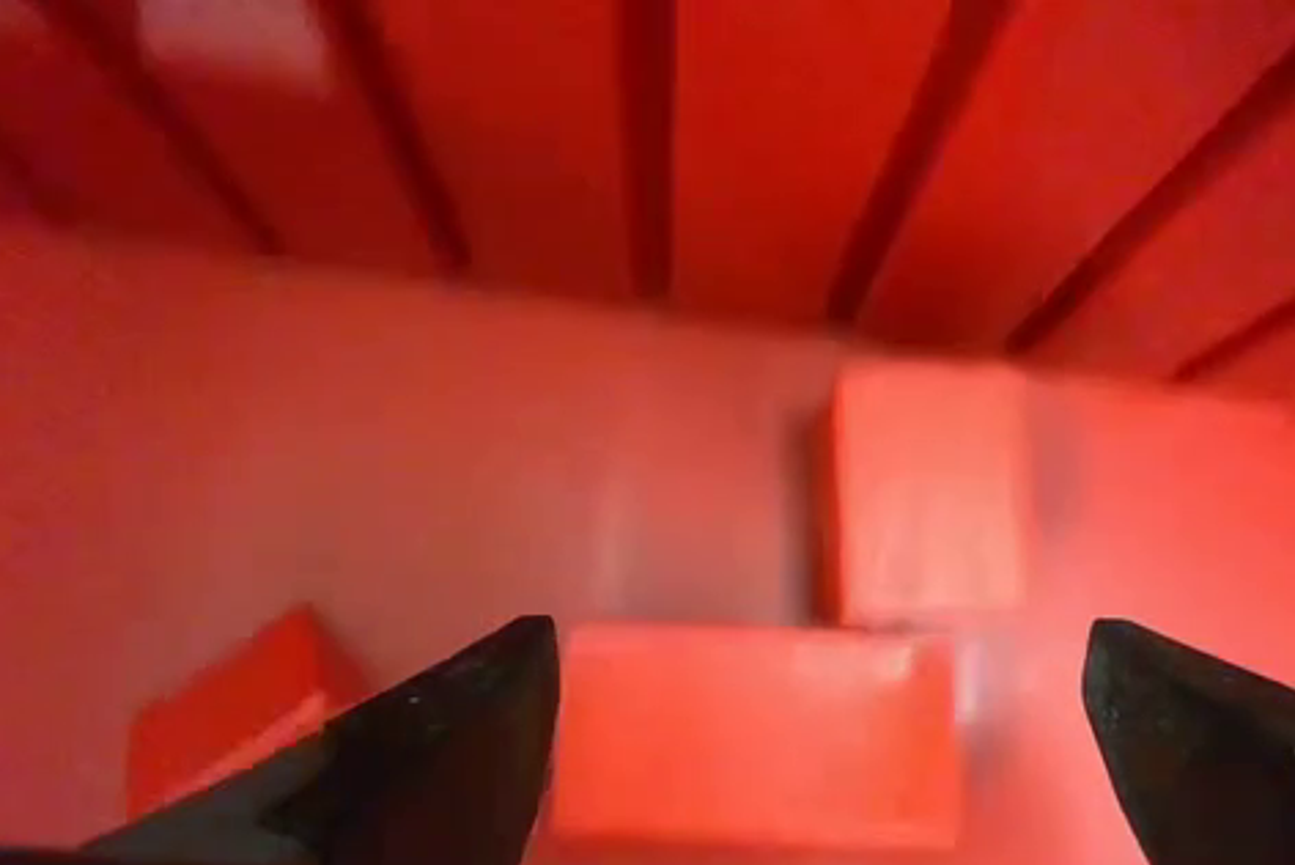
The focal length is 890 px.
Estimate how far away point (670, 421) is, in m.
0.160
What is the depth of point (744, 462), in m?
0.160
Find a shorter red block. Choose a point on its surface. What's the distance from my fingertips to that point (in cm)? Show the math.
Where the fingertips would meet: at (825, 658), depth ≈ 11.0 cm
Shorter red block: at (262, 698), depth ≈ 13.3 cm
Forward = object depth - fingertip depth = 13.3 - 11.0 = 2.3 cm
Right of the fingertips ≈ -8.3 cm
Down from the fingertips ≈ 1.0 cm
Straight-line distance = √(forward² + right² + down²) = √(2.3² + (-8.3)² + 1.0²) = 8.7 cm
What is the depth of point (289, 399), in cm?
15.4
